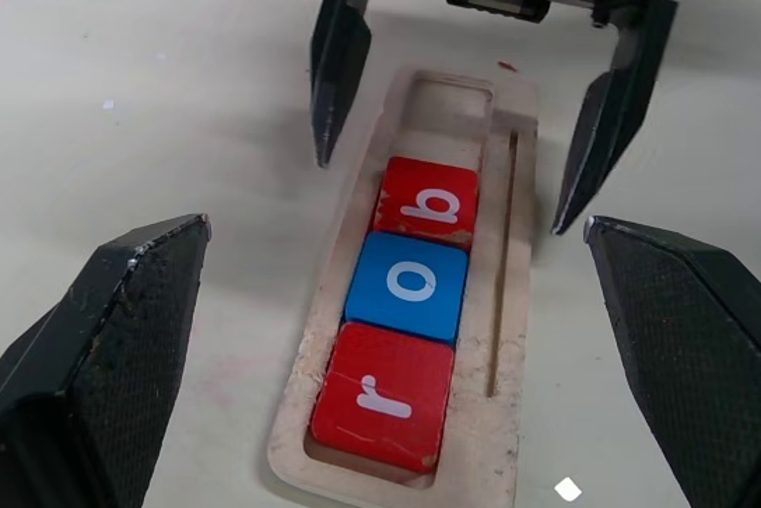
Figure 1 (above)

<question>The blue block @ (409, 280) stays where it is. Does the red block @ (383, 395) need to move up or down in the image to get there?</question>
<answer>Up</answer>
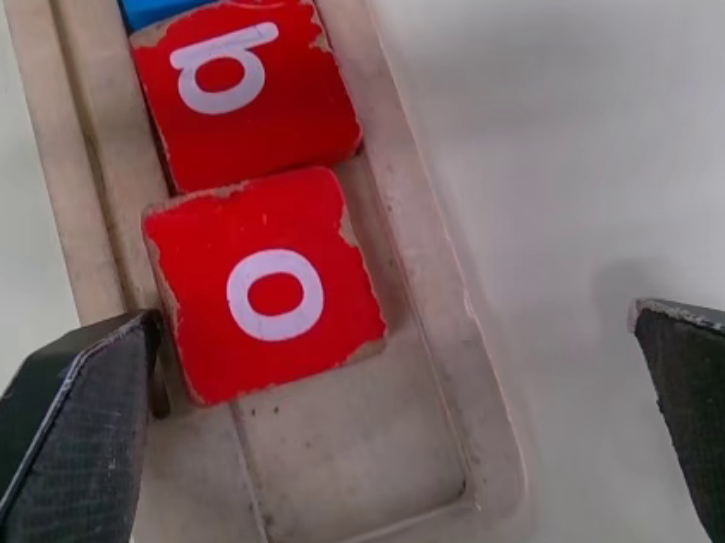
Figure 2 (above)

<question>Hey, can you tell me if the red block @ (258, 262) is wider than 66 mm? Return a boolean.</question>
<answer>False</answer>
